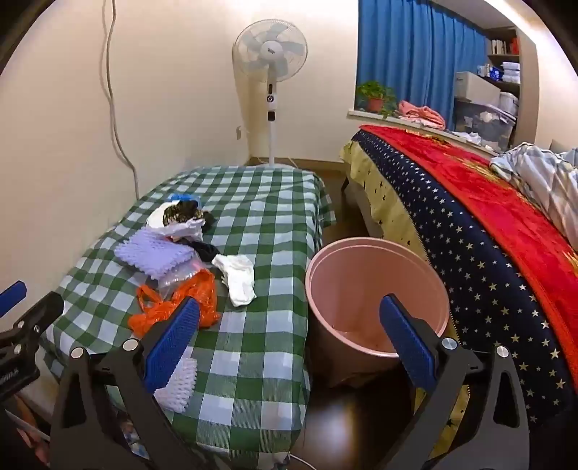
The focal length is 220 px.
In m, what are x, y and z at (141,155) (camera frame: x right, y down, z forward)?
(-0.414, -0.230, 0.489)

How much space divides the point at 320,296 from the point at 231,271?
0.636 ft

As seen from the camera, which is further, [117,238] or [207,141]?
[207,141]

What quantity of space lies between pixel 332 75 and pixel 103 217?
5.205 ft

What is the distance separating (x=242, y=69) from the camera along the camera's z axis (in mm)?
1036

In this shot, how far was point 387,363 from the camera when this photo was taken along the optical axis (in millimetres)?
243

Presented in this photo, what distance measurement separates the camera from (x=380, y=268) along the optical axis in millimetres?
427

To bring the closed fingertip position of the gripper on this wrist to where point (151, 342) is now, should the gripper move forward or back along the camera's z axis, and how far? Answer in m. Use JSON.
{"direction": "back", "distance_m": 0.063}

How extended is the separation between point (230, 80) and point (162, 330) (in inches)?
53.21

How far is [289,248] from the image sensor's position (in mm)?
359

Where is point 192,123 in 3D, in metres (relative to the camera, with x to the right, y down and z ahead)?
(-0.383, -0.451, 0.735)

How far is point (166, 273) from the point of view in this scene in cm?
26.6

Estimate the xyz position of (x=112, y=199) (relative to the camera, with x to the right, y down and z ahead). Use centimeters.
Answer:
(-42.8, -9.2, 40.7)

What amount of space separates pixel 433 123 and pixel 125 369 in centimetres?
201.6

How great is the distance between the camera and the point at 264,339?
23.2 centimetres

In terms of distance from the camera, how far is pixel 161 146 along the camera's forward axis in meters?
0.577

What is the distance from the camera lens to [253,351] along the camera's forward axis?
220 mm

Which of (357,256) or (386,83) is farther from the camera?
(386,83)

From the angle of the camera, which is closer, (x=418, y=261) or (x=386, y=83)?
(x=418, y=261)

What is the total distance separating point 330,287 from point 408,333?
1.196ft

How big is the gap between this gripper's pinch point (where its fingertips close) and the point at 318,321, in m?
0.160

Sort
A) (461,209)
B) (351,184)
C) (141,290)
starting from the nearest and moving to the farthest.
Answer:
(141,290) < (461,209) < (351,184)

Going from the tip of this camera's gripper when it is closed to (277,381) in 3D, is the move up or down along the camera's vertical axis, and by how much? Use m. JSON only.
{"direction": "down", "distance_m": 0.110}

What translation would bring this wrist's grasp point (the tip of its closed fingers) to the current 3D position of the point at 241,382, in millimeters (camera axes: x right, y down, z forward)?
(-49, 112, 59)

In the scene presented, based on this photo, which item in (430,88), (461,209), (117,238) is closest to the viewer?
(461,209)

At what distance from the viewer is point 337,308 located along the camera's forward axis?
49.0 cm

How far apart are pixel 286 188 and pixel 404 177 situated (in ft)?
1.000
